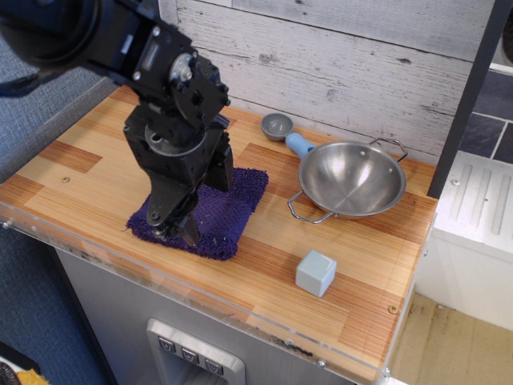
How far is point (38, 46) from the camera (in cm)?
17.6
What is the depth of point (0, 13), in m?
0.151
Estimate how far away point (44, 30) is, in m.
0.165
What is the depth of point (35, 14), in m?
0.160
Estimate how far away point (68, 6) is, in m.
0.172
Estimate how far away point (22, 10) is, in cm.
15.5
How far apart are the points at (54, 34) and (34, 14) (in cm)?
1.1
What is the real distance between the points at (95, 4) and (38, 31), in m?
0.022
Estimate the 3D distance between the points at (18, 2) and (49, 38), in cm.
2.2
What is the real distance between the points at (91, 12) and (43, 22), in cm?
1.8
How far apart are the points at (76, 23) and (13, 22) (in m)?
0.020
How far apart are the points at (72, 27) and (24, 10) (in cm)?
1.8
